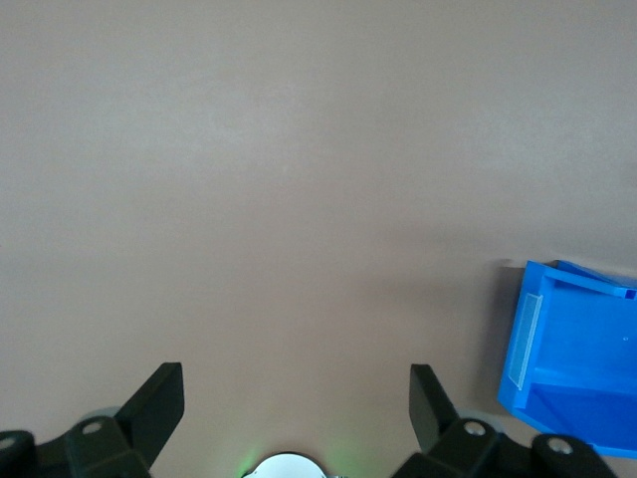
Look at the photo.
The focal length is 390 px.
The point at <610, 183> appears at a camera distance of 59.1 centimeters.
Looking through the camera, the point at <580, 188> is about 59.4 centimeters away.
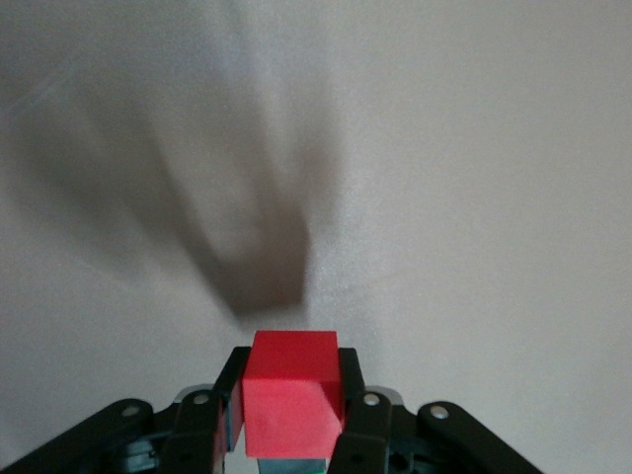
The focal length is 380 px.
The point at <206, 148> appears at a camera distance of 16.4 centimeters.
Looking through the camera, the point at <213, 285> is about 19.1 centimeters away.
